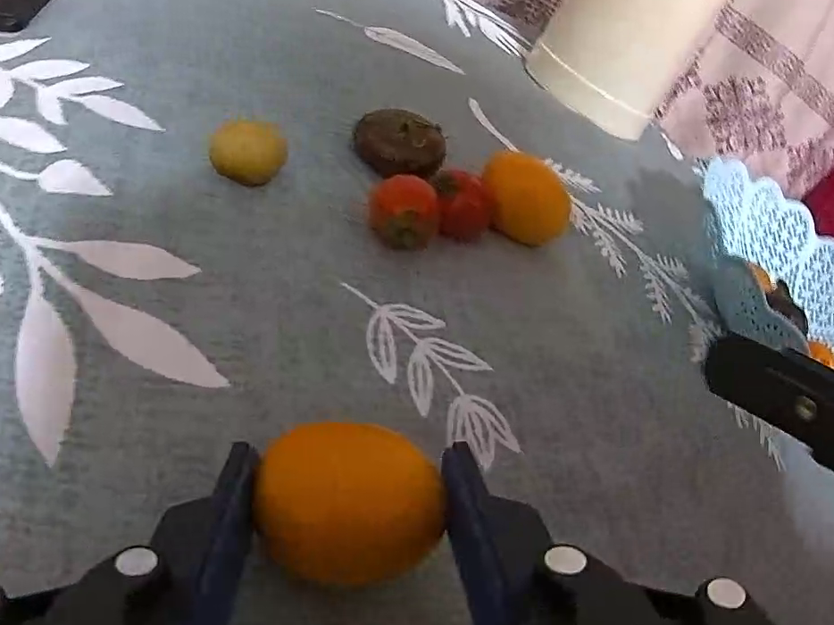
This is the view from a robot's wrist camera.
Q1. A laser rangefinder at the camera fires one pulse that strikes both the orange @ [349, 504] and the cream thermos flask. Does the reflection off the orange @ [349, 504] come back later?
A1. no

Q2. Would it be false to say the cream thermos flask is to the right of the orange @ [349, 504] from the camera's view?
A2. no

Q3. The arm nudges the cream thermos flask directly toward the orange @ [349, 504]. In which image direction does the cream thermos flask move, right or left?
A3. left

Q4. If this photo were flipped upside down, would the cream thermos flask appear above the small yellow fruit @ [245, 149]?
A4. no

